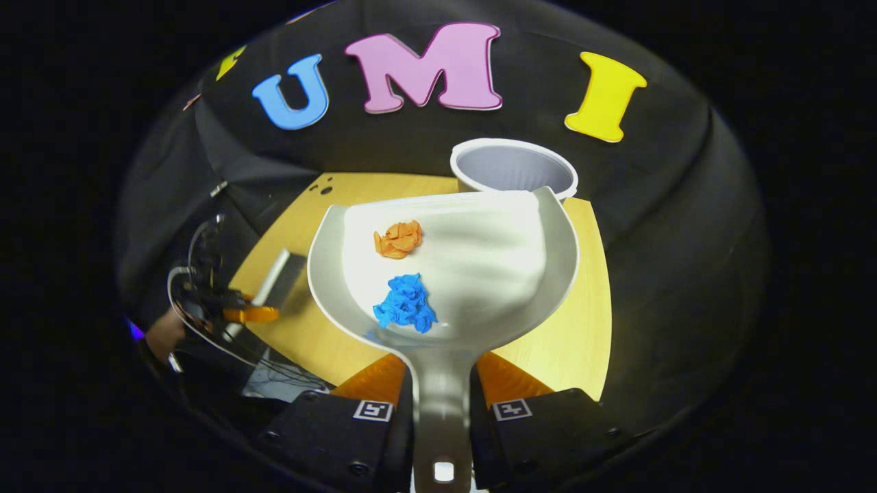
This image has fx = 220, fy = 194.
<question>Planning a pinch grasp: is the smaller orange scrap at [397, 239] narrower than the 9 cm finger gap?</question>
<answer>yes</answer>
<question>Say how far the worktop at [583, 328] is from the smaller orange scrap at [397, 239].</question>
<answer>It comes to 35.7 cm.</answer>
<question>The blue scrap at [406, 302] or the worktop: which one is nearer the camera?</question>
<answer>The blue scrap is closer.</answer>
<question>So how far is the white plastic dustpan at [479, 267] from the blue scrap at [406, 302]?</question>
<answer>That's roughly 6.0 cm.</answer>
